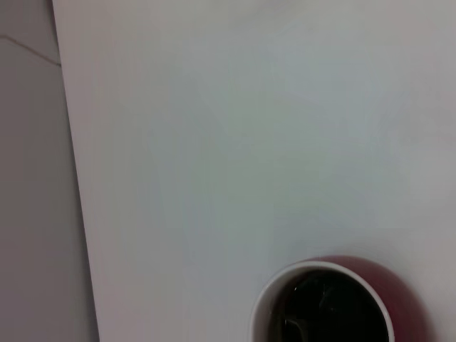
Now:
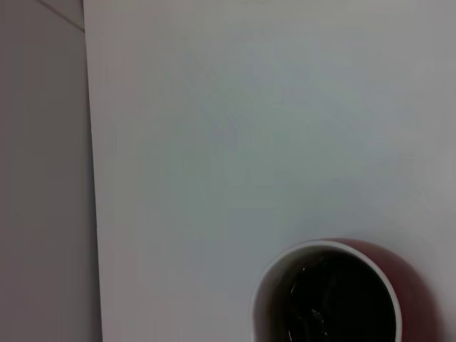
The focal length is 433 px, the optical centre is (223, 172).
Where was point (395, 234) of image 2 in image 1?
[379, 245]
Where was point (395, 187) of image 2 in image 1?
[375, 200]
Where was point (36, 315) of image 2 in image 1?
out of view
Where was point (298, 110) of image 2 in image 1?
[277, 132]
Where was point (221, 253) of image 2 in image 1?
[215, 276]
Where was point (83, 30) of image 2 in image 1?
[59, 65]
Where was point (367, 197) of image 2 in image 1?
[350, 212]
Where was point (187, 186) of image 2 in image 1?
[176, 212]
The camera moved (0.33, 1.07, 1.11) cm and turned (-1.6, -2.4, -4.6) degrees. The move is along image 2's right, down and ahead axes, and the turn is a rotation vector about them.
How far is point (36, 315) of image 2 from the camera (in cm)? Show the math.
In image 1: out of view, so can't triangulate
Estimated depth ≈ 36.2 cm
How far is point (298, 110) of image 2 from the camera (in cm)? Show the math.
In image 1: (277, 132)
Lens distortion: small
With the camera's turn undone = (277, 132) rotated by (1.6, 2.4, 4.6) degrees = (299, 125)
Parallax in y = 125 - 110 = 15 px
Pixels from centre = 125 - 172 = -47 px
Depth = (focal length × move down - pixels from centre × move ahead) / parallax = (433 × 1.07 - (-47) × 1.11) / 15 = (463.31 - (-52.17)) / 15 = 515.48 / 15 = 34.4 cm
